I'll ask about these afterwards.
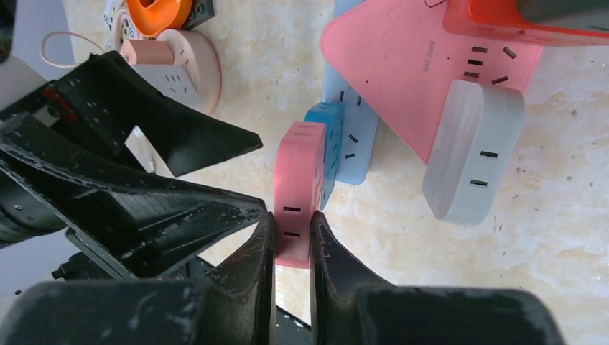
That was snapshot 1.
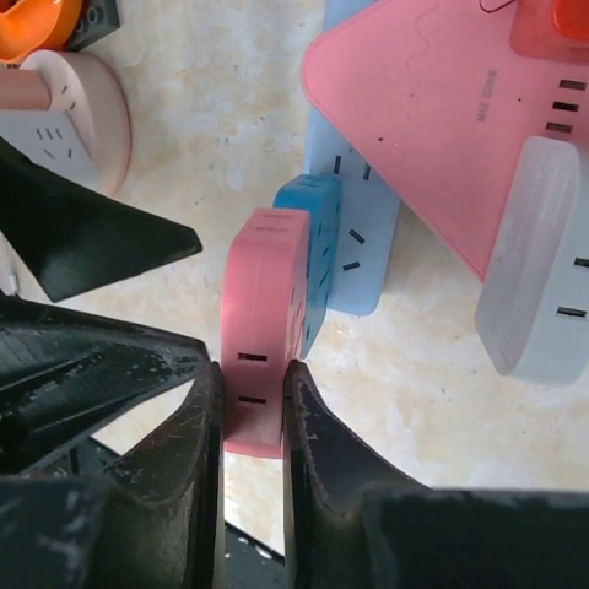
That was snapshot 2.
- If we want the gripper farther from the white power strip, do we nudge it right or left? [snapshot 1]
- left
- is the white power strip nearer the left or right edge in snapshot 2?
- right
